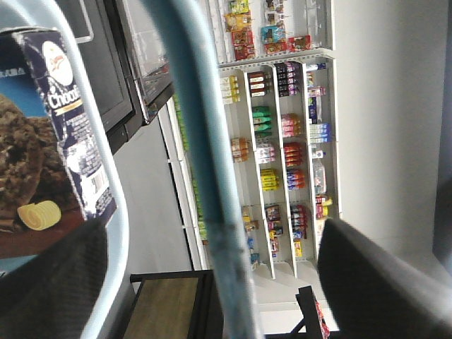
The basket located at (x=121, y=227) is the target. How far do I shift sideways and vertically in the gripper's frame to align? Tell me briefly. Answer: Move the gripper 73 mm left and 83 mm down.
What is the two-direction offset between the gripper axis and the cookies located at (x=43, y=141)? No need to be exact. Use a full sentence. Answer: Aiming the tool tip at the cookies located at (x=43, y=141) without moving forward requires 93 mm left and 8 mm up.
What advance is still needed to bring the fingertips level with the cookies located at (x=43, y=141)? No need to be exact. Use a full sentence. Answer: The remaining forward travel before the fingers are even with the cookies located at (x=43, y=141) is 81 mm.
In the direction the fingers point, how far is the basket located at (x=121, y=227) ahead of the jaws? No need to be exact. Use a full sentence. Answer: The forward distance from the fingertips along the gripper's axis to the basket located at (x=121, y=227) is 136 mm.
